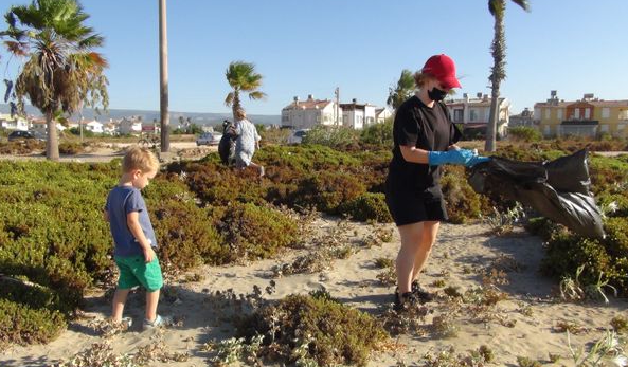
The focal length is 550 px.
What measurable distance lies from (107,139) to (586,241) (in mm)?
49573

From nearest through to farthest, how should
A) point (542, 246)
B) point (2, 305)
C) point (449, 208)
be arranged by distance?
point (2, 305)
point (542, 246)
point (449, 208)

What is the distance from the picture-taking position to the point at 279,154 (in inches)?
504

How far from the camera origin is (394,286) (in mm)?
4675

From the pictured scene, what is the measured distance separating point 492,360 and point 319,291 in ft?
4.45

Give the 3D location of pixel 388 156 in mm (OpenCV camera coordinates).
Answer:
(1798, -668, 13389)

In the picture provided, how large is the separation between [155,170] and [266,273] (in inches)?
74.3

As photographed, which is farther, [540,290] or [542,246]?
[542,246]

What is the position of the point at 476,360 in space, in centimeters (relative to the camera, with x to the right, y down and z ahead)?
(96, 105, 326)

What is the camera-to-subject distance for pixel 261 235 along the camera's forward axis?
5.80 meters

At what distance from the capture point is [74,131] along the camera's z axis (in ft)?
228

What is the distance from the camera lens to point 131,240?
3.50 m

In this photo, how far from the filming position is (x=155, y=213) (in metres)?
5.91

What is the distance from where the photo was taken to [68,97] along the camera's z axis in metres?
16.2

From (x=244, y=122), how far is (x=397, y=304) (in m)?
6.32

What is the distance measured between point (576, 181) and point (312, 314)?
6.68 ft

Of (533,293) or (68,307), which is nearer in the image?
(68,307)

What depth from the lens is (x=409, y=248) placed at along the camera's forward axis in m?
3.69

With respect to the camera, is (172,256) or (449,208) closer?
(172,256)

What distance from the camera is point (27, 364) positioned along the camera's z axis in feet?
10.5

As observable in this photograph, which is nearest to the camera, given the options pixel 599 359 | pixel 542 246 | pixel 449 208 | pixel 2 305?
pixel 599 359

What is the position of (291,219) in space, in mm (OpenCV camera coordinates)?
(-276, 447, 6849)

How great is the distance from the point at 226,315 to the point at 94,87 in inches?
571
